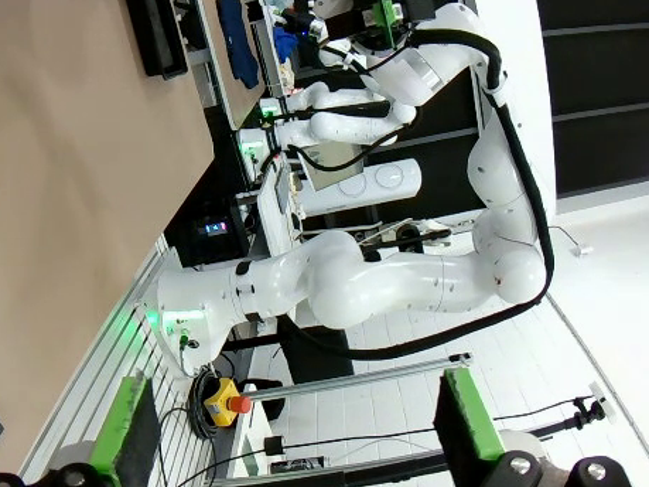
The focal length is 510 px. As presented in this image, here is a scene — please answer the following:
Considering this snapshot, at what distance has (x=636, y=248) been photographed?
411.5cm

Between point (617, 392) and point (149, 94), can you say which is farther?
point (617, 392)

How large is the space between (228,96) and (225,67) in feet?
0.46

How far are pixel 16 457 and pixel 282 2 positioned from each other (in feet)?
14.41

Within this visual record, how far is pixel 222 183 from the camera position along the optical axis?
6.253 feet

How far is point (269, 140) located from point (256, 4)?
2365mm

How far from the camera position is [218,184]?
6.303ft

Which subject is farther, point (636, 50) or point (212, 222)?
point (636, 50)

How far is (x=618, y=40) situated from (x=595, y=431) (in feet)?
12.96

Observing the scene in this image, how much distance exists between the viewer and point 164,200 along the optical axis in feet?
2.28

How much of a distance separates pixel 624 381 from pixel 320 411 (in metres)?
2.06

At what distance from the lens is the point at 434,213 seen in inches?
208.73

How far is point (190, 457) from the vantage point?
2.958 ft

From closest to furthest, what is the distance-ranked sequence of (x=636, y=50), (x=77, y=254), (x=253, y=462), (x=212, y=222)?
(x=77, y=254) → (x=253, y=462) → (x=212, y=222) → (x=636, y=50)

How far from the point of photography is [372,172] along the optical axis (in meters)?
4.45

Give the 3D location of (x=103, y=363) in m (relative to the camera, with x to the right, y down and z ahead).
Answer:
(-0.320, 0.175, 0.685)

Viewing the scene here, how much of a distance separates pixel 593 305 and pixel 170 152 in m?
3.73

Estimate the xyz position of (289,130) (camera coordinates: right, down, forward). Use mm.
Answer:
(-137, -442, 1979)

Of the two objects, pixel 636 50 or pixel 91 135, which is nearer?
pixel 91 135

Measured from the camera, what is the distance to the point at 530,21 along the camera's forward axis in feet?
13.80

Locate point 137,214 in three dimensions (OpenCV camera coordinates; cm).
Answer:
(-22.8, -3.5, 59.8)

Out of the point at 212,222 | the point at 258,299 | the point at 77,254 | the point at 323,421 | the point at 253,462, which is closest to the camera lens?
the point at 77,254

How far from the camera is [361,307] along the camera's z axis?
872mm
